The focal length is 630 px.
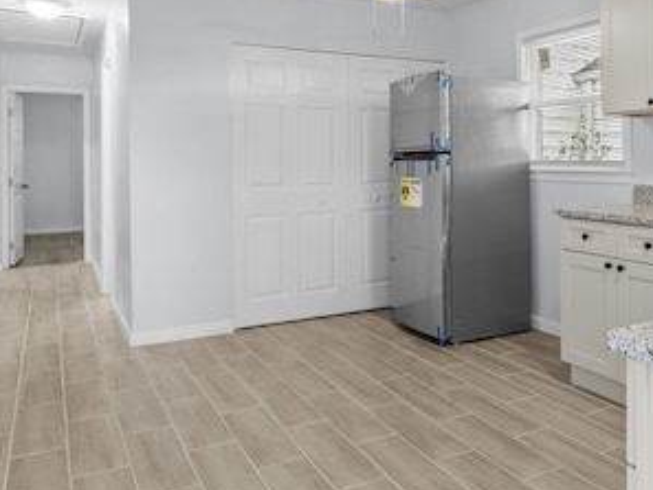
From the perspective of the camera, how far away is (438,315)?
4168 mm

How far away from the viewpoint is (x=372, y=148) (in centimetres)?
512

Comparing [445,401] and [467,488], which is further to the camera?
[445,401]

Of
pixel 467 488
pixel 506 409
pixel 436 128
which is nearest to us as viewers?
pixel 467 488

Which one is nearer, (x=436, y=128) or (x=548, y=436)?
(x=548, y=436)

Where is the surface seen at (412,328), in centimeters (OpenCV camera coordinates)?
(64, 58, 454)

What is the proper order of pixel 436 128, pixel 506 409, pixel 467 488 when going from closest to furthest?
pixel 467 488 < pixel 506 409 < pixel 436 128

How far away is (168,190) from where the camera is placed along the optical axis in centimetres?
455

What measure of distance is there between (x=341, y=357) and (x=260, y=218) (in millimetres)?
1314

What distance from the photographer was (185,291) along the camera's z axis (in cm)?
466

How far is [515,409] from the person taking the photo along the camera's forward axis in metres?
3.07

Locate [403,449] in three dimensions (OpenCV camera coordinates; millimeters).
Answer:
(349, 853, 2776)

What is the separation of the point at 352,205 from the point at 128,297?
5.68ft

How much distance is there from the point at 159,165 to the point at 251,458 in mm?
2351

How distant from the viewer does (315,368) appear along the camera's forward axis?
12.8ft

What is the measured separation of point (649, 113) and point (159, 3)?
330 cm

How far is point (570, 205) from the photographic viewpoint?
13.0 feet

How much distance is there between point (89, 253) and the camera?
26.6 ft

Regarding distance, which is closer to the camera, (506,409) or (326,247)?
(506,409)

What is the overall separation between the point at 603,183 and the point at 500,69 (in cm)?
139

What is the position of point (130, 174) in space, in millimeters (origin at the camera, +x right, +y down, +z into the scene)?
(-1271, -499, 4474)

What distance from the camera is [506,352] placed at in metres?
3.93

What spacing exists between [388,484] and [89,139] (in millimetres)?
6356
